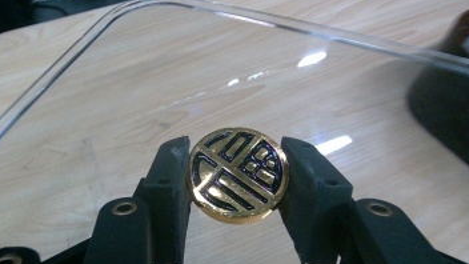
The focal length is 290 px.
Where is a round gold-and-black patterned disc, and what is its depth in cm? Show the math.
Position in the image: (237, 179)
Endpoints: (189, 176), (288, 176)
Span in pixels = 288 - 189 = 99 px
Actual span ≈ 3.1 cm
Depth = focal length * actual span / span in pixels = 290 * 3.1 / 99 = 9.1 cm
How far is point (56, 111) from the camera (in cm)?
24.8
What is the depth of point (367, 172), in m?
0.20
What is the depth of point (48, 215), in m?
0.20
